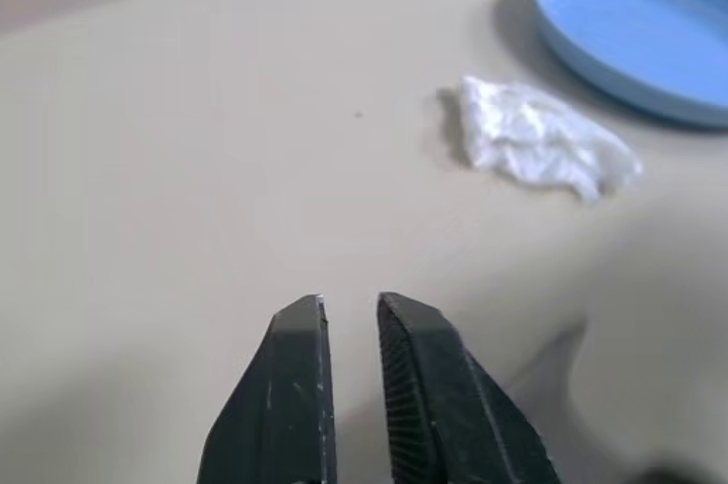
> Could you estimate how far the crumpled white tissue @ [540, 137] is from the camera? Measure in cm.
29.0 centimetres
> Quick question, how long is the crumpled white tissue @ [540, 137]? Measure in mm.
100 millimetres
